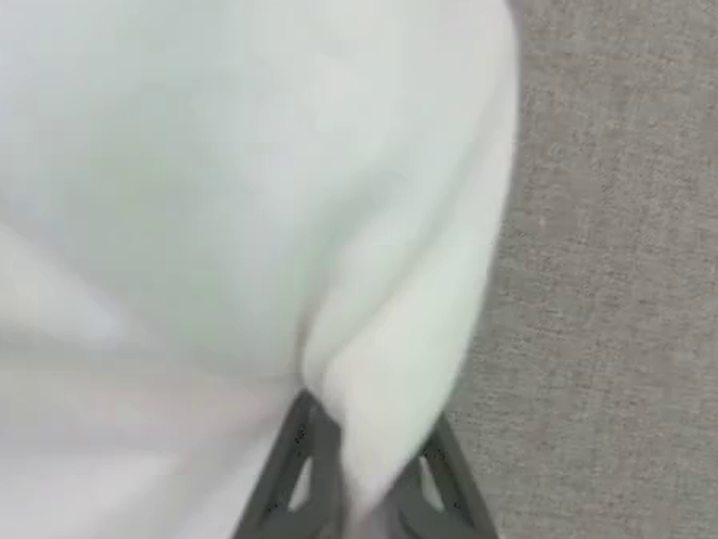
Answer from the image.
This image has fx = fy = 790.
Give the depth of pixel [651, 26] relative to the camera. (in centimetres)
19.2 centimetres.

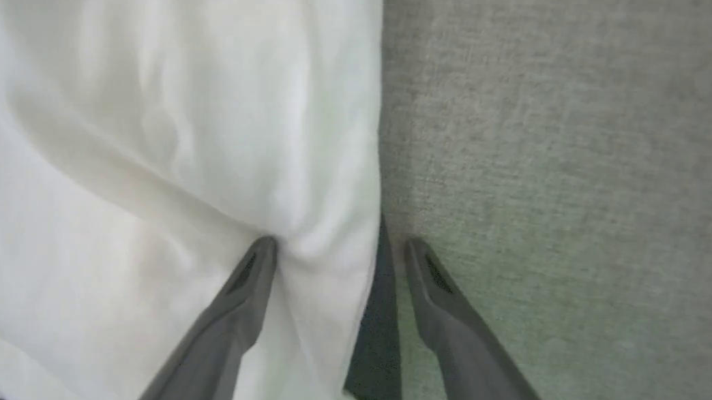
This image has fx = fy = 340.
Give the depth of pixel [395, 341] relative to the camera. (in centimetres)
10.5 centimetres.

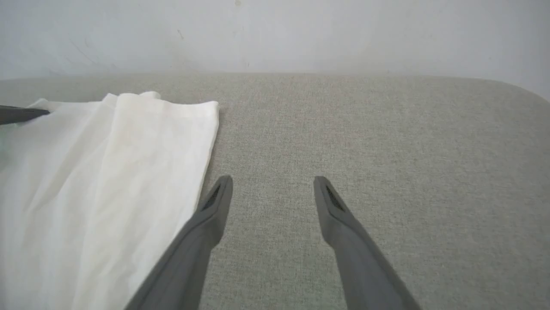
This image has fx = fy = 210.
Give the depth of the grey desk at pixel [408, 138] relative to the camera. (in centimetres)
20.7 centimetres.

